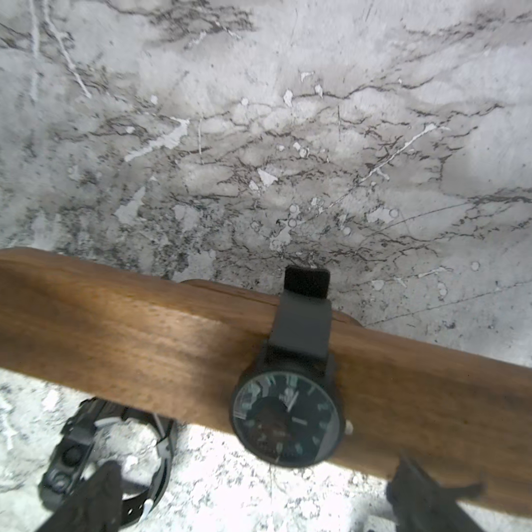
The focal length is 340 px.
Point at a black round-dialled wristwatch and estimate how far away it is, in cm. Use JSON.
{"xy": [287, 405], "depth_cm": 11.7}
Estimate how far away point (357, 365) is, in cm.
11.9
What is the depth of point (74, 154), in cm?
22.7
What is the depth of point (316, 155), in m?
0.207
